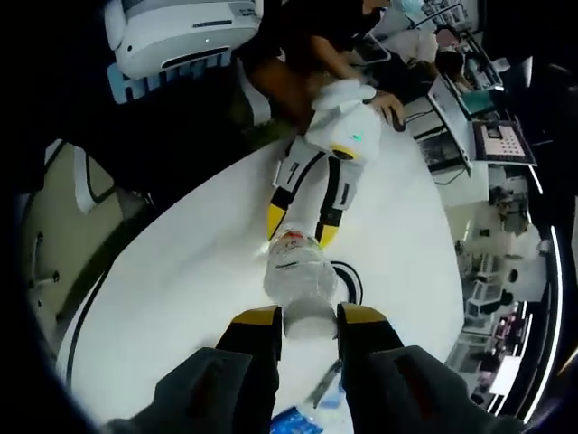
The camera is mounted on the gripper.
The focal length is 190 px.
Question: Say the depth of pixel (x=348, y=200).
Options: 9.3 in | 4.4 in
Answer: 9.3 in

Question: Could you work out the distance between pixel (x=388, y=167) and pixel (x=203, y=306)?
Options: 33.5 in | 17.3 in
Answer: 17.3 in

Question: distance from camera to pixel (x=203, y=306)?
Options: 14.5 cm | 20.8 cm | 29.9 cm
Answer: 20.8 cm

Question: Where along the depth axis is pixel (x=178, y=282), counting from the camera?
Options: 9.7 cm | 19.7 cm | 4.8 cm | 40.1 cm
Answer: 19.7 cm

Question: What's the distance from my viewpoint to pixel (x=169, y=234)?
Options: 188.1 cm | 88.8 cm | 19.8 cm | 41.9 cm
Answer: 19.8 cm

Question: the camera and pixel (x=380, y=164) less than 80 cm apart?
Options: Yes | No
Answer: Yes

